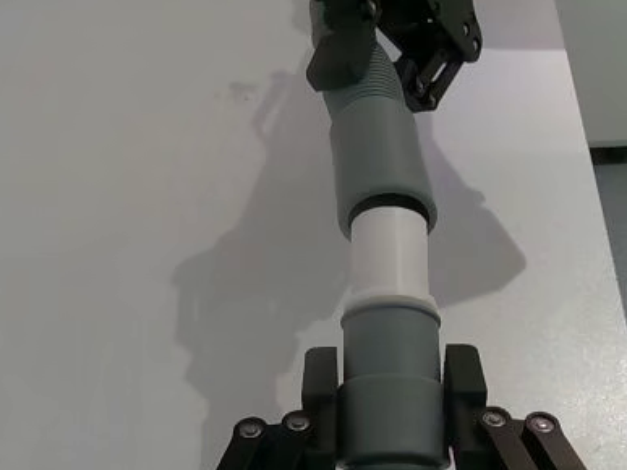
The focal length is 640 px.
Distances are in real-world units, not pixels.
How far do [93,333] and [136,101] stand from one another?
16.9 centimetres

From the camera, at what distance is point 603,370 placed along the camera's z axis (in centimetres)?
27.9

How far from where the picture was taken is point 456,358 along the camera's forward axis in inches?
6.46

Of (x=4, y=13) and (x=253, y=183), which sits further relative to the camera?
(x=4, y=13)

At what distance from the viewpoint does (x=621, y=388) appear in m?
0.273

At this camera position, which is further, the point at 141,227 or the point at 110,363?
the point at 141,227

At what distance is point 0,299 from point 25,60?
0.623 ft

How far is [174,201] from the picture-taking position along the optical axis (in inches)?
13.23

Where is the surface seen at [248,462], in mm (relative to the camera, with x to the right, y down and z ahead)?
(-15, 51, 142)

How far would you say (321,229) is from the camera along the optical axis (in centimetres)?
33.1

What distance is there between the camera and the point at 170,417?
0.249m

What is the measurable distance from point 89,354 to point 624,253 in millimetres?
1105

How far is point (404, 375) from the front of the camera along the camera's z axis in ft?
0.521

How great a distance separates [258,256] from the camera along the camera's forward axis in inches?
12.41

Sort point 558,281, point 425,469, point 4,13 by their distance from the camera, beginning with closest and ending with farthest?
point 425,469 → point 558,281 → point 4,13

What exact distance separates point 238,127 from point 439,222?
0.132 meters

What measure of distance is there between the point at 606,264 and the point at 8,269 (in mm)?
290

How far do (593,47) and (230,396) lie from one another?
1049mm

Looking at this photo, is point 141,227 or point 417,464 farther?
point 141,227

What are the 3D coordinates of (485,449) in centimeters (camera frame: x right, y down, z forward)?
(4.1, 5.1, 14.6)

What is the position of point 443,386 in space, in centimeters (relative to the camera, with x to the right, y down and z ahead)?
(3.4, 4.0, 16.2)

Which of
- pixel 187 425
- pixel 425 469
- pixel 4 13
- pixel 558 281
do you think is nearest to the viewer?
pixel 425 469

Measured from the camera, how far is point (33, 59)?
414 millimetres
